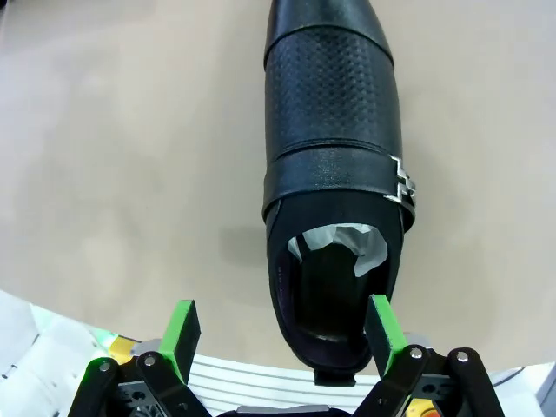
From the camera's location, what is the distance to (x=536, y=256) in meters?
0.22

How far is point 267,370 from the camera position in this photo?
1.512 ft

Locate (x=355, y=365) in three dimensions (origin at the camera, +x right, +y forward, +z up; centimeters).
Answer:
(4.4, 16.1, -8.5)

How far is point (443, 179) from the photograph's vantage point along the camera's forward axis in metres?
0.22

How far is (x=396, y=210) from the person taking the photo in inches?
5.71

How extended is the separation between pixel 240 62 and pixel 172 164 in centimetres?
9.4

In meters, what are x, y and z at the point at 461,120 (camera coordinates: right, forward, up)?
(0.137, 0.201, 0.070)

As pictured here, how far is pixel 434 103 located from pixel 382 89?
7.1 cm

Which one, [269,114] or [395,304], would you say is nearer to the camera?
[269,114]

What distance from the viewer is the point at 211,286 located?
10.40 inches

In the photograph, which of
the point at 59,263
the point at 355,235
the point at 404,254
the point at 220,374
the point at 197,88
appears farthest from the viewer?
the point at 220,374

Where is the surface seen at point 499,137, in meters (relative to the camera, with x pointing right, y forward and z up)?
(0.173, 0.200, 0.060)

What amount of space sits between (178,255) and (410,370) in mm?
217

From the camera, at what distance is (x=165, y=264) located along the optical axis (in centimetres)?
26.3

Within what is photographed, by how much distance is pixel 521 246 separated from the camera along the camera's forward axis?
0.22 meters

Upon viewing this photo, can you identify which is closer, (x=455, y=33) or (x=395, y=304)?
(x=455, y=33)

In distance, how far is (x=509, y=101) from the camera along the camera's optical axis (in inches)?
7.49

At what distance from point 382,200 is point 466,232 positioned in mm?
136

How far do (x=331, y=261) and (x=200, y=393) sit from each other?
1.571 ft

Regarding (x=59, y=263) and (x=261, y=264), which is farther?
(x=59, y=263)

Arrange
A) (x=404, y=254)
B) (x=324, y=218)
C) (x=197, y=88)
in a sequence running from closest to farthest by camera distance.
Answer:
(x=324, y=218) → (x=197, y=88) → (x=404, y=254)

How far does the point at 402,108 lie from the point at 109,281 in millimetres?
302

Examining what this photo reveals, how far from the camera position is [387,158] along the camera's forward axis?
0.484 ft
